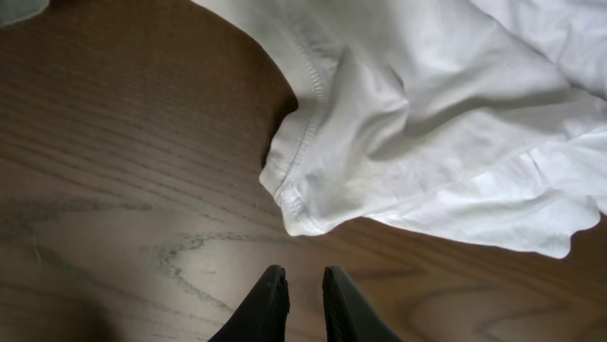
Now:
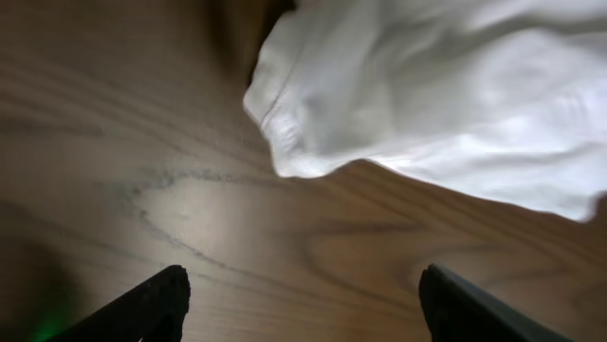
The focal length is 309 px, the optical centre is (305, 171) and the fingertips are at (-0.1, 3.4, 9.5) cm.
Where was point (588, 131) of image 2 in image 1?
[546, 181]
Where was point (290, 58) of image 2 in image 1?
[294, 146]
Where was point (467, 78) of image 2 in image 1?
[429, 151]
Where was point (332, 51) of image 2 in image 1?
[325, 139]
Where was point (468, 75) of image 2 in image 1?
[430, 149]
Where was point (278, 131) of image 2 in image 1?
[287, 200]
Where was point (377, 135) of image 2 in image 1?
[363, 200]
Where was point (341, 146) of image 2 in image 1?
[338, 210]
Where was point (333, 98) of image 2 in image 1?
[328, 173]
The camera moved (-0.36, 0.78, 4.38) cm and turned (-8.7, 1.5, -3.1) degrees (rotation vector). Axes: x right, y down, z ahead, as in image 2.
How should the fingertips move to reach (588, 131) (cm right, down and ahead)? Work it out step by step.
Match in image 1: (546, 181)
Lens distortion: small
With the camera's turn undone = (546, 181) rotated by (8.7, -1.5, 3.1) degrees = (534, 147)
Shift in x = 534 − 588 = -54 px
Pixels from centre = 534 − 305 = 229 px
Depth = (focal length × move right − pixels from centre × move ahead) ÷ shift = (309 × (-0.36) − 229 × 4.38) ÷ (-54) = (-111.24 − 1003.02) ÷ (-54) = -1114.26 ÷ (-54) = 20.6 cm
Right of the camera ≈ 19.1 cm
Down from the camera ≈ -2.7 cm
Offset = (right, down, depth) − fingertips = (19.1, -2.7, 20.6) − (-0.1, 3.4, 9.5) = (19.2, -6.1, 11.1) cm
Between the fingers? no
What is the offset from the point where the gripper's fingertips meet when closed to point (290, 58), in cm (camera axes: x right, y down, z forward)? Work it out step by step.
Match in image 1: (294, 146)
Lens distortion: small
With the camera's turn undone = (294, 146) rotated by (8.7, -1.5, 3.1) degrees = (288, 97)
Shift in y = 97 − 58 = 39 px
Pixels from centre = 97 − 171 = -74 px
Depth = (focal length × move down − pixels from centre × move ahead) ÷ shift = (309 × 0.78 − (-74) × 4.38) ÷ 39 = (241.02 − (-324.12)) ÷ 39 = 565.14 ÷ 39 = 14.5 cm
Right of the camera = (x − centre x) × depth ÷ focal length = (290 − 305) × 14.5 ÷ 309 = -0.7 cm
Down from the camera = (y − centre y) × depth ÷ focal length = (58 − 171) × 14.5 ÷ 309 = -5.3 cm
Offset = (right, down, depth) − fingertips = (-0.7, -5.3, 14.5) − (-0.1, 3.4, 9.5) = (-0.6, -8.7, 5.0) cm
Between the fingers? no
